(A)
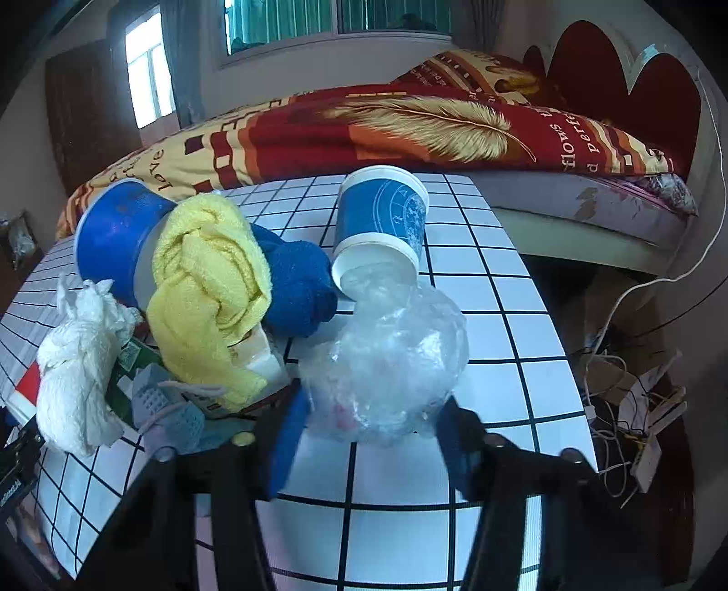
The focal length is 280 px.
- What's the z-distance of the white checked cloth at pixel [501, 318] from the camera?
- approximately 16.9cm
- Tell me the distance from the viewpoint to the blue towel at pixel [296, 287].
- approximately 14.4cm
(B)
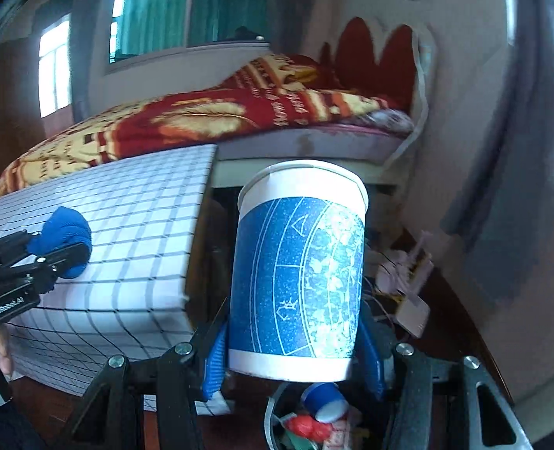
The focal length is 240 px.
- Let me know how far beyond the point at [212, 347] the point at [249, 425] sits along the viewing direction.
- approximately 34.0cm
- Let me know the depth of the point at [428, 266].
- approximately 64.7cm
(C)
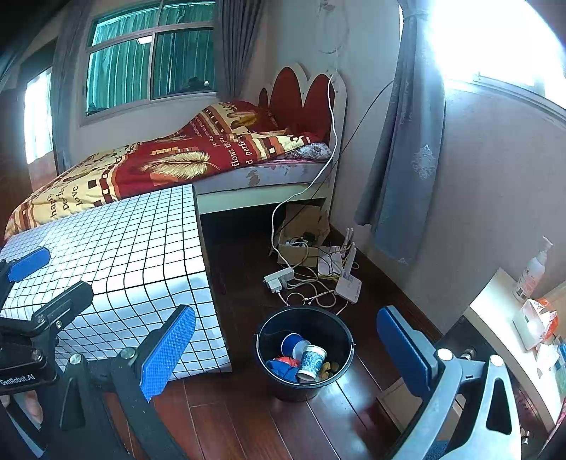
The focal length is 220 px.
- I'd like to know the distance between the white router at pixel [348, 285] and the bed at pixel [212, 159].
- approximately 81.2cm
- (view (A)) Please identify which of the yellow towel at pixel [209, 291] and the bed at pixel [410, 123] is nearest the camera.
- the yellow towel
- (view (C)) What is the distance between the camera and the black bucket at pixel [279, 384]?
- approximately 40.0cm
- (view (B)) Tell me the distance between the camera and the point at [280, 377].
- approximately 6.8cm
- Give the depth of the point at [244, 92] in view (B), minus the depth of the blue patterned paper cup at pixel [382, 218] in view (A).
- 81.6cm
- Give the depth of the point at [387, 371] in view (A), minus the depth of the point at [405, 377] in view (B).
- 4.5cm
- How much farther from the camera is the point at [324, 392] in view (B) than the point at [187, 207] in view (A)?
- 26.1cm
